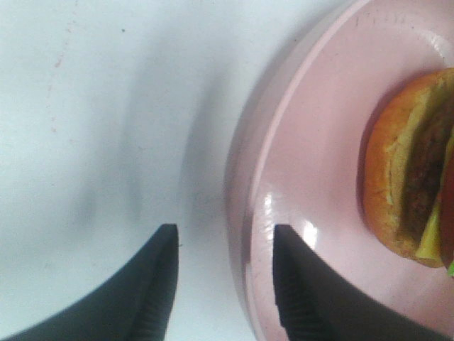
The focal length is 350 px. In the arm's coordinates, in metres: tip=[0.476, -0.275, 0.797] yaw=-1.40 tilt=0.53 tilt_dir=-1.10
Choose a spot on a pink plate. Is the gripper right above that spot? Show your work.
Pink plate: pixel (319, 142)
Spot straight below the gripper: (185, 214)
Error right in the image ≈ 0.071 m
Error up in the image ≈ 0.026 m
Image right, in the arm's axes = (cos(yaw), sin(yaw)) = (cos(-1.40), sin(-1.40)) = (0.170, -0.985)
Image up, in the arm's axes = (-sin(yaw), cos(yaw)) = (0.985, 0.170)
Move = error right × image right + error up × image up = 0.071 × (0.170, -0.985) + 0.026 × (0.985, 0.170) = (0.038, -0.066) m
New position = tip + move = (0.476, -0.275) + (0.038, -0.066) = (0.514, -0.341) m
Distance to move = √(0.038² + (-0.066)²) = 0.076 m
Lined up (within 0.02 m)? 0.076 ≥ 0.02, so no
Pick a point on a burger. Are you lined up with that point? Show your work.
Burger: pixel (408, 171)
Spot straight below the gripper: (185, 214)
Error right in the image ≈ 0.097 m
Error up in the image ≈ 0.016 m
Image right, in the arm's axes = (cos(yaw), sin(yaw)) = (cos(-1.40), sin(-1.40)) = (0.170, -0.985)
Image up, in the arm's axes = (-sin(yaw), cos(yaw)) = (0.985, 0.170)
Move = error right × image right + error up × image up = 0.097 × (0.170, -0.985) + 0.016 × (0.985, 0.170) = (0.032, -0.093) m
New position = tip + move = (0.476, -0.275) + (0.032, -0.093) = (0.508, -0.368) m
Distance to move = √(0.032² + (-0.093)²) = 0.098 m
Lined up (within 0.02 m)? 0.098 ≥ 0.02, so no
